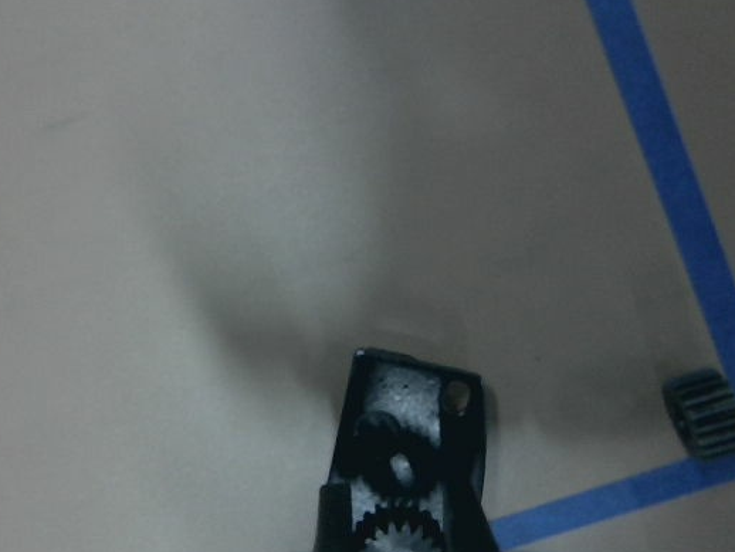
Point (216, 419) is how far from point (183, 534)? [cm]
Roughly 3.8 centimeters

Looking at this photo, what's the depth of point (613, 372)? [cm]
Roughly 17.9 centimeters

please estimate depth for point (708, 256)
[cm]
Roughly 17.3 centimeters

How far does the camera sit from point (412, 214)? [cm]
Roughly 17.7 centimeters

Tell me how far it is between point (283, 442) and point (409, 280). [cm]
Roughly 6.0 centimeters

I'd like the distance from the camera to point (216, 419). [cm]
Roughly 18.9 centimeters

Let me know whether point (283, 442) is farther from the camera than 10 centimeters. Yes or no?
Yes

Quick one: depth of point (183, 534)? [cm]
Roughly 19.5 centimeters

